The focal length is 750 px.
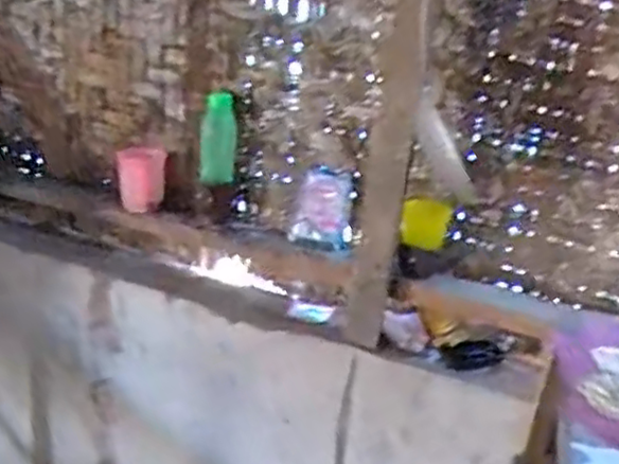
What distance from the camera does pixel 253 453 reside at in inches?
58.07

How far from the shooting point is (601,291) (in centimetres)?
128.2

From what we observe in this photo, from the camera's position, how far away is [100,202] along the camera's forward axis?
5.117ft

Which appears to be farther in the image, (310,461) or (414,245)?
(310,461)

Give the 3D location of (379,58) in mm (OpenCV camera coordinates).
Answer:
(114, -280, 1225)

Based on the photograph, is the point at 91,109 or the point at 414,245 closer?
the point at 414,245

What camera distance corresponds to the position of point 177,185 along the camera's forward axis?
1.443 m

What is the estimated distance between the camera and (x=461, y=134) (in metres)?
1.253

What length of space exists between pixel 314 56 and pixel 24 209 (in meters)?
0.725

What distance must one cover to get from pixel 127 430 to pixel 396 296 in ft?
2.108

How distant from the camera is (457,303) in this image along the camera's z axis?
1310mm

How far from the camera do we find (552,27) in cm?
118.6

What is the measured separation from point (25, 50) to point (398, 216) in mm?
809

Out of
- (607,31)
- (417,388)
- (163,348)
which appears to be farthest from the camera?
(163,348)

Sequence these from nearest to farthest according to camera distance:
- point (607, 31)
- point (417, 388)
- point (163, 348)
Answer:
1. point (607, 31)
2. point (417, 388)
3. point (163, 348)

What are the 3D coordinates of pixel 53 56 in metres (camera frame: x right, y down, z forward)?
(-0.479, -0.328, 1.386)

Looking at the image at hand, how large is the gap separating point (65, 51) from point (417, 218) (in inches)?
27.97

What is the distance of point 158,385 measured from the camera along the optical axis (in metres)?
1.471

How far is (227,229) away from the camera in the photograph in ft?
4.623

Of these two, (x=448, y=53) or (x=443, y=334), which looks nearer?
(x=448, y=53)

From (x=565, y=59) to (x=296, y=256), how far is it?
56.4cm

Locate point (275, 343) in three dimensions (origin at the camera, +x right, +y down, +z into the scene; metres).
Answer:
(-0.063, 0.205, 1.377)

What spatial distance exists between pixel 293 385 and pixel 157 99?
1.948 feet
